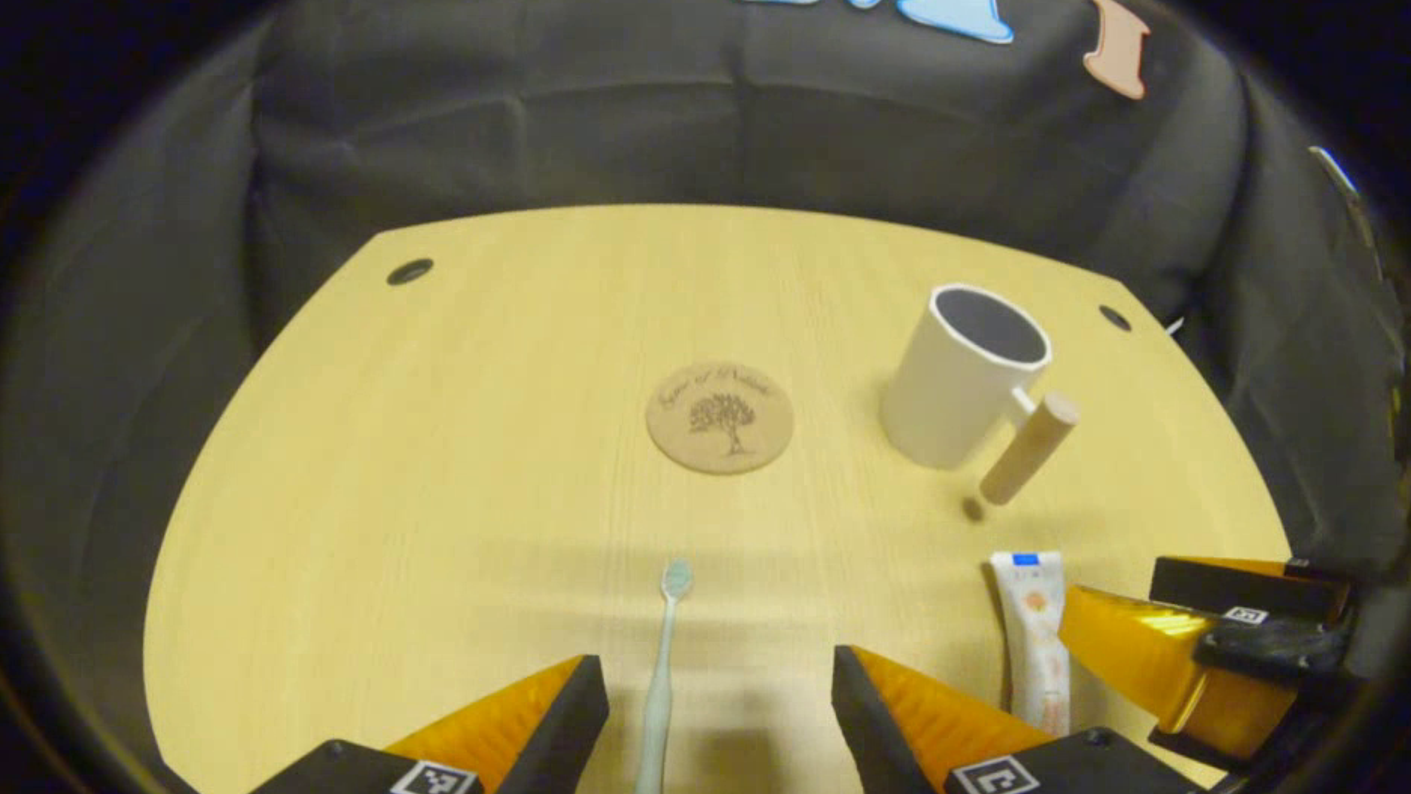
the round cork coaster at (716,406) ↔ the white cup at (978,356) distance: 165 mm
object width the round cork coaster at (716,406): 94 mm
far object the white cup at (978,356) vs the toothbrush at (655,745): the white cup
